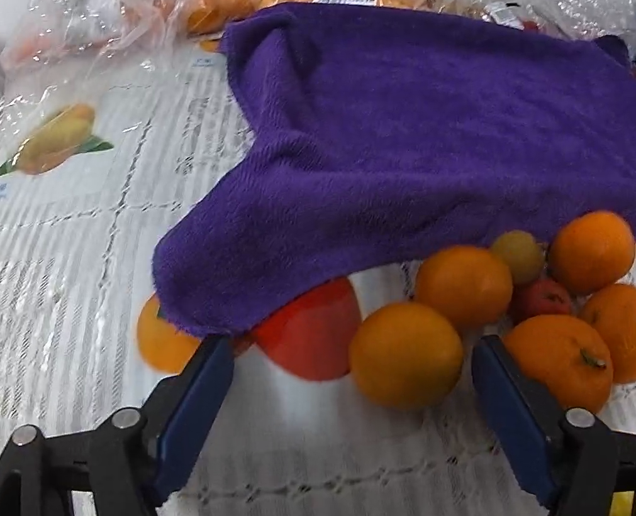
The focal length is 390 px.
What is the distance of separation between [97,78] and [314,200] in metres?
0.226

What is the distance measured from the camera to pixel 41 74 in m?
0.206

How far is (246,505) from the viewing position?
9.9cm

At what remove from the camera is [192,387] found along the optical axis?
8.8cm

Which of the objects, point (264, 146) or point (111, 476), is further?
point (264, 146)

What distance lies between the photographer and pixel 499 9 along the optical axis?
285 millimetres

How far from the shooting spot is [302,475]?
0.345 ft

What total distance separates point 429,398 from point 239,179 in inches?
3.54

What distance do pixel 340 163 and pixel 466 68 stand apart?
0.185 meters

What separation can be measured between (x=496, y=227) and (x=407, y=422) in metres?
0.082

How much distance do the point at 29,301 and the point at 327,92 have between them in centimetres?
20.0

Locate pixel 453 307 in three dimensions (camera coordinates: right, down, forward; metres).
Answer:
(0.044, 0.016, 0.119)

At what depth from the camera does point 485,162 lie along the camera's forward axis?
18.9 cm

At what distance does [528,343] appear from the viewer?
0.101 meters

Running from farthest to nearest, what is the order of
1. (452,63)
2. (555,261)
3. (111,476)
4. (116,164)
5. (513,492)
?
1. (452,63)
2. (116,164)
3. (555,261)
4. (513,492)
5. (111,476)

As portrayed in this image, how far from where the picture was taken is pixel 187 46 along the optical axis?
26.9 centimetres

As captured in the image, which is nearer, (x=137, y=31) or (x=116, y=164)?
(x=116, y=164)

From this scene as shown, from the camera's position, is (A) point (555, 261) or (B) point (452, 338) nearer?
(B) point (452, 338)

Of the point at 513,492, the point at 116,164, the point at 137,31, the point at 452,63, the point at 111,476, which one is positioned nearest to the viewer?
the point at 111,476

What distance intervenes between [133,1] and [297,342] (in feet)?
0.905

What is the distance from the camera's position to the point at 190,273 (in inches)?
4.73

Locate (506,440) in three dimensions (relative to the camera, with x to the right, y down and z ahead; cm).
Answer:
(4.6, 4.7, 8.1)

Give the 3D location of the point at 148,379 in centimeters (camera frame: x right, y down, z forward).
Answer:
(-5.9, 4.2, 12.0)
